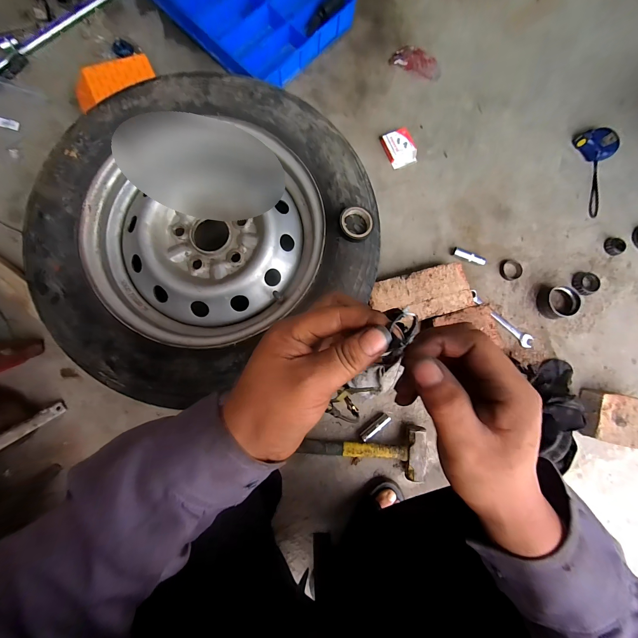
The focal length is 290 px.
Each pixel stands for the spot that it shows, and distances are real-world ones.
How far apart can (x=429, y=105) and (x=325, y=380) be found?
2.845 ft

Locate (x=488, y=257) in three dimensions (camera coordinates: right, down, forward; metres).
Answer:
(0.420, -0.153, 0.706)

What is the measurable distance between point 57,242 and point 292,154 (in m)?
0.42

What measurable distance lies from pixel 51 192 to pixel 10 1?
730 millimetres

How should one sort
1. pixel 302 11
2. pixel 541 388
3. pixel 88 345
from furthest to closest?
pixel 302 11, pixel 541 388, pixel 88 345

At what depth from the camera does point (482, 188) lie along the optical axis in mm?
733

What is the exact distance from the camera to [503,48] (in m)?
0.76

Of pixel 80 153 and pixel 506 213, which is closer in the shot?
pixel 80 153

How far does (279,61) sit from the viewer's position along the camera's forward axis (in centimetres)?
69.4

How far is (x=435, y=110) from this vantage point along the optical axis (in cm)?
74.4

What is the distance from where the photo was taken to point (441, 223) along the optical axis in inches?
27.83

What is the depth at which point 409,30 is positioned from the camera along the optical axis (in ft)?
2.50

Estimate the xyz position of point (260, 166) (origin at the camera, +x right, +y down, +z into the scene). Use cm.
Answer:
(-11.0, -28.4, 53.4)

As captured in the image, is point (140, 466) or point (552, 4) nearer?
point (140, 466)

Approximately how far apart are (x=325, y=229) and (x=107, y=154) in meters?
0.40

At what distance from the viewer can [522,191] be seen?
73.1 cm

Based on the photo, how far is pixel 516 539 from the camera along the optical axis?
18.2 cm

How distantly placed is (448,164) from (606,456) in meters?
0.81

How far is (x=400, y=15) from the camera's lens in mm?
769

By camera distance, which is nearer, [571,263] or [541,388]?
[541,388]

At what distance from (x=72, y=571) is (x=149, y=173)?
1.722ft

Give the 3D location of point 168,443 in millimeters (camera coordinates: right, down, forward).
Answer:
(-106, 87, 200)

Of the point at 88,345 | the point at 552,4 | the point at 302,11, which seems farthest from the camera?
the point at 552,4
